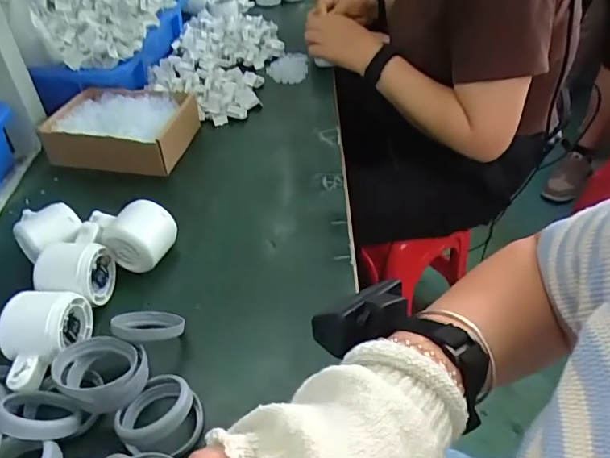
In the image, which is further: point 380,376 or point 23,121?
point 23,121

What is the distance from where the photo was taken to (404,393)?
0.778 feet

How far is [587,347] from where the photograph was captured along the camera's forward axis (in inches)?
9.24

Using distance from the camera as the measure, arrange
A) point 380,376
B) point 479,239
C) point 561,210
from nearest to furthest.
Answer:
point 380,376 → point 479,239 → point 561,210

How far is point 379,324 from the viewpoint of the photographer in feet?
0.98

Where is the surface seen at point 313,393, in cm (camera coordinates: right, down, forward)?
(0.4, 8.6, 25.5)

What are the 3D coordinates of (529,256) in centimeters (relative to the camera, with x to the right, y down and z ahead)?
(16.5, 2.0, 35.9)

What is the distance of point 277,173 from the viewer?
0.61 metres

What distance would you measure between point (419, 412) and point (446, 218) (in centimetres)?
70.1

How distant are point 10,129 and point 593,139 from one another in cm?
197.2

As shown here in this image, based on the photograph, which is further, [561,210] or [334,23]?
[561,210]

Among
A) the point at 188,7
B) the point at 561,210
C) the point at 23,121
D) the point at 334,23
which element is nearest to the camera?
the point at 23,121

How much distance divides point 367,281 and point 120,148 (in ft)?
1.88

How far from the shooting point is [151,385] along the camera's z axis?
38.2 cm

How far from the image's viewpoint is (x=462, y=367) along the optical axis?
0.870 ft

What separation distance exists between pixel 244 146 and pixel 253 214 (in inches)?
6.00

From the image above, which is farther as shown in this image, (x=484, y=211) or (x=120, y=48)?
(x=484, y=211)

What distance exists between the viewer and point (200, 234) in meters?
0.53

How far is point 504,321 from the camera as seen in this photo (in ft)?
1.02

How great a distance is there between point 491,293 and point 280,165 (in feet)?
1.16

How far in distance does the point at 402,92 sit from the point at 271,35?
29.9 centimetres

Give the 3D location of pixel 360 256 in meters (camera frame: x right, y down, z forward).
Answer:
(0.112, 0.056, 0.980)

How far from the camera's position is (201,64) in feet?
2.75
